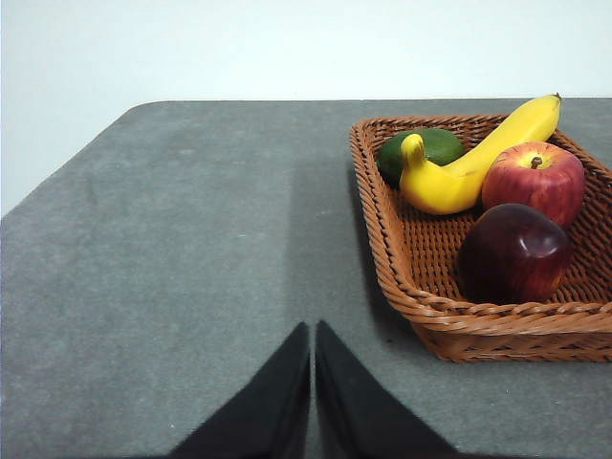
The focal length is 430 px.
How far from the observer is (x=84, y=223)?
0.393 metres

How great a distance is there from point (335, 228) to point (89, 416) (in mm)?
229

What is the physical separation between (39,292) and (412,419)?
321mm

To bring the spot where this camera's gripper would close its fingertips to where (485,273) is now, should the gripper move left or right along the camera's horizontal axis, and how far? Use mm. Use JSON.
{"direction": "right", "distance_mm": 100}

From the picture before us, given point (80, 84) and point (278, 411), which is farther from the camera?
point (80, 84)

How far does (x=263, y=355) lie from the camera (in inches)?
10.44

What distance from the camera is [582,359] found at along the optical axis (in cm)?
25.3

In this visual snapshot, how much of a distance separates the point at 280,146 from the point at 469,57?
1.135 ft

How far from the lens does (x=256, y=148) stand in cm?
53.9

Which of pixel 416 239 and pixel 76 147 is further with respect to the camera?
pixel 76 147

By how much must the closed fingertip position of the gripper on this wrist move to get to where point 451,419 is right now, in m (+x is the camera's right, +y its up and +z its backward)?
(0.072, -0.070, -0.106)

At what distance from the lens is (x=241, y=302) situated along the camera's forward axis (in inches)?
11.98

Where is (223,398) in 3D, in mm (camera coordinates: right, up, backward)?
(-50, -93, -240)

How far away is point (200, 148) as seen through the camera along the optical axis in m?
0.540

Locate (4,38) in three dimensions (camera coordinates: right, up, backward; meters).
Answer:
(-0.456, 0.283, -0.637)

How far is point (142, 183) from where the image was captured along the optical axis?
460 millimetres

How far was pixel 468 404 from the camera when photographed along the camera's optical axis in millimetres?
237

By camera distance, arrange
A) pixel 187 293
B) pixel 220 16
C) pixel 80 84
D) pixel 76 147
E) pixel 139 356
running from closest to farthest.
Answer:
pixel 139 356, pixel 187 293, pixel 220 16, pixel 80 84, pixel 76 147

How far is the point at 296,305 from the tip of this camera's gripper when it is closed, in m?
0.181

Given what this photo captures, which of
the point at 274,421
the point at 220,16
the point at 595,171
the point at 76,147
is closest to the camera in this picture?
the point at 274,421

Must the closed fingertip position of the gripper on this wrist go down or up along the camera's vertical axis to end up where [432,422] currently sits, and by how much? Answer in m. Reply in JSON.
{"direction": "down", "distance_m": 0.071}

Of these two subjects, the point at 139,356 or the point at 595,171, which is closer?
the point at 139,356

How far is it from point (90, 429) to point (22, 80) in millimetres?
651

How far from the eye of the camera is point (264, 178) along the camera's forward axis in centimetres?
46.8

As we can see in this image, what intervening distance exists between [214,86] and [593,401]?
0.629 meters

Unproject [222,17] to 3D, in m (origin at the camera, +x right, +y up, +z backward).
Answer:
(-0.131, 0.307, -0.629)

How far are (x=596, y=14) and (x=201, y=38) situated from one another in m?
0.583
